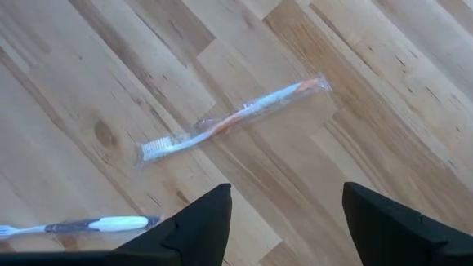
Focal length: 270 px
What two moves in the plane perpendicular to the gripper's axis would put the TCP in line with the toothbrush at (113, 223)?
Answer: 167 millimetres to the left, 113 millimetres down
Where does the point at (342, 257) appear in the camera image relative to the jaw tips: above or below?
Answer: below
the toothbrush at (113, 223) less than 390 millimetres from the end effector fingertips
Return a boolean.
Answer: true
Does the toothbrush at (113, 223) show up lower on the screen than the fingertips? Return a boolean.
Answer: true
